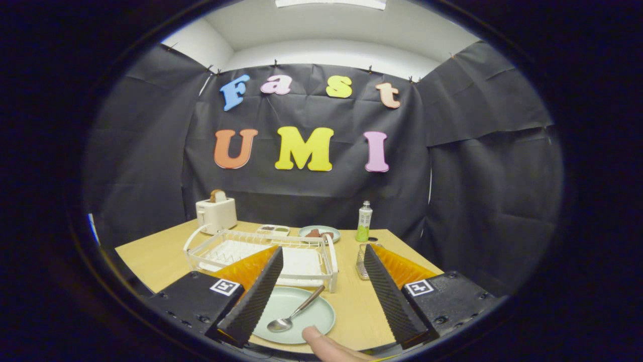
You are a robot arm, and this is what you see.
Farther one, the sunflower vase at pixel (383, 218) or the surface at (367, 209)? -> I'd need a view that shows the sunflower vase, and this one doesn't.
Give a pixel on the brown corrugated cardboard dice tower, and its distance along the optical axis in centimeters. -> No brown corrugated cardboard dice tower in view, so I can't say.
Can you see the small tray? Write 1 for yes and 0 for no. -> 1
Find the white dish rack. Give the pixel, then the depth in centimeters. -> (300, 262), 44.9 centimetres
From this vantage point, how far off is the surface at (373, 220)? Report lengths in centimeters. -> Along the camera's viewing axis, the surface at (373, 220) is 98.9 centimetres out.
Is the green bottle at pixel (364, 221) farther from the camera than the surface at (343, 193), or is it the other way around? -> Of the two, the green bottle at pixel (364, 221) and the surface at (343, 193), the farther is the surface at (343, 193).
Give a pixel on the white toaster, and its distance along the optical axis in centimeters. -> (216, 212), 56.0 centimetres
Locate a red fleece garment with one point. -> I can't see the red fleece garment here.
